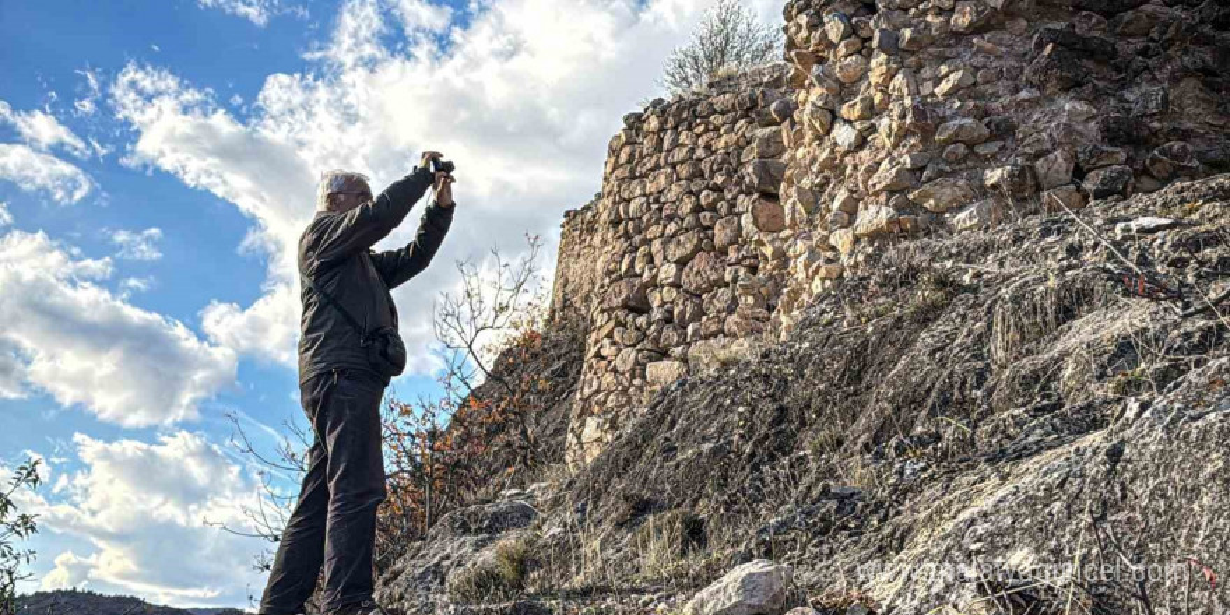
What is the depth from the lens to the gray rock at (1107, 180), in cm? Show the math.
Edges: (1082, 186), (1133, 177)
Actual size across the view ~ 29.2 cm
Apparent size = sqrt((1133 - 1082)**2 + (186 - 177)**2) = 52 px
Focal length ~ 1060 px
Depth = focal length * actual size / apparent size = 1060 * 29.2 / 52 = 595.2 cm
